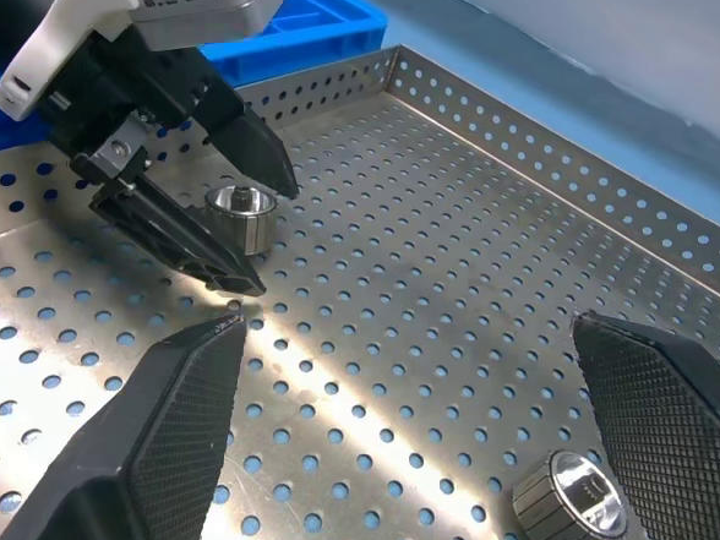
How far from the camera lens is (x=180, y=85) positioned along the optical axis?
193 millimetres

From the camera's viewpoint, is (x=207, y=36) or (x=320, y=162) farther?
(x=320, y=162)

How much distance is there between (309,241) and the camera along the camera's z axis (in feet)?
0.911

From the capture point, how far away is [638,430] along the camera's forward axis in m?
0.079

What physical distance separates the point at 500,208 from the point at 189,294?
0.768 ft

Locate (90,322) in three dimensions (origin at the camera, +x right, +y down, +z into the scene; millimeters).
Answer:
(-116, 23, 205)

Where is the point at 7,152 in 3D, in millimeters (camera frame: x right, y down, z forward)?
(-151, -50, 204)

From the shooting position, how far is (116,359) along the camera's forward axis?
197 mm

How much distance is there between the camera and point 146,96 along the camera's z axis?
18.3 centimetres

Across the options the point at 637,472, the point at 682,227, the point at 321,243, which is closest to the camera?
the point at 637,472

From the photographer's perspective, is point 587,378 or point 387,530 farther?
point 387,530

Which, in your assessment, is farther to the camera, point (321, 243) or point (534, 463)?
point (321, 243)

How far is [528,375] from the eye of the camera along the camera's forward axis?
254 millimetres

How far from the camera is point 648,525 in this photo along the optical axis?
77mm

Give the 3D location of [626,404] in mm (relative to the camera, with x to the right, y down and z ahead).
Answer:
(46, 23, 83)

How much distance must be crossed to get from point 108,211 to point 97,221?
5.0 cm

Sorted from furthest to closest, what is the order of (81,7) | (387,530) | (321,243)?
1. (321,243)
2. (387,530)
3. (81,7)

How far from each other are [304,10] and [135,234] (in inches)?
12.14

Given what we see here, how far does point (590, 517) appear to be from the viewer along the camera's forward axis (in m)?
0.172

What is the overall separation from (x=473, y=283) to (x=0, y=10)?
0.249 meters

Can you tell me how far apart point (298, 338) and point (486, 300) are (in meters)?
0.120

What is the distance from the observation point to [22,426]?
0.556ft
